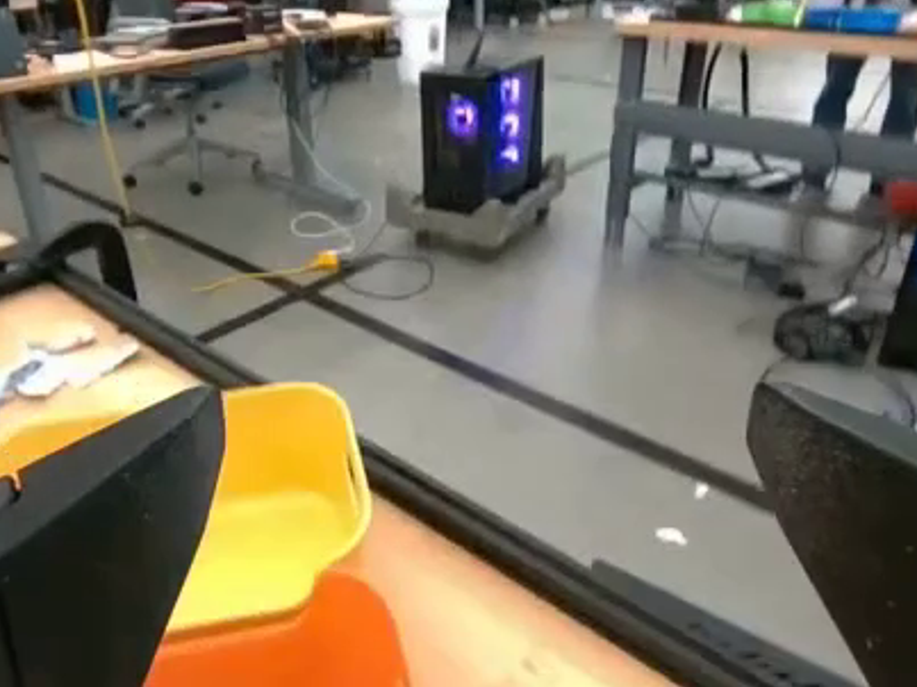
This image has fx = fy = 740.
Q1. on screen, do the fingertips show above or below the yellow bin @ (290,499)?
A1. above

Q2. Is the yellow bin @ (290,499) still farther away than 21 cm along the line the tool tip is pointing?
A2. yes

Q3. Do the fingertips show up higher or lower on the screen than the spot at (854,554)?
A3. higher

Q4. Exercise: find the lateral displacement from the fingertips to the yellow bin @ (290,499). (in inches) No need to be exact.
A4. left 4 in

